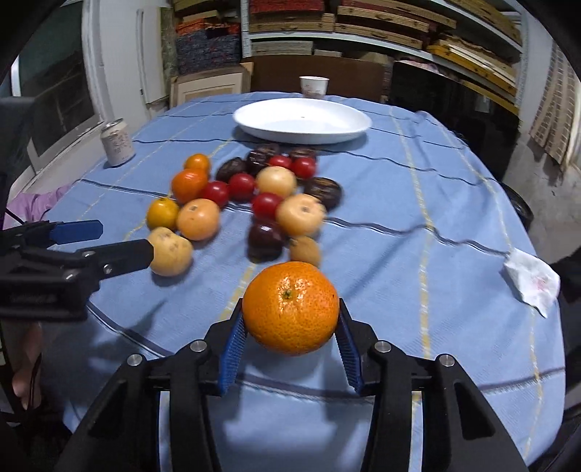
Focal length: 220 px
Depth reading at point (247, 95)? 24 in
Is the camera closer to point (161, 301) than to the orange at (290, 308)? nope
Tell me how far into the scene point (317, 394) sits, measured from the camera. 4 in
Compared with point (157, 267), is point (192, 172) farther from the camera? yep
how far point (192, 172) from the orange at (290, 308) 8 in
point (224, 228) or point (289, 367) nearer to camera point (289, 367)
Point (247, 95) to point (317, 394), how far? 31 in
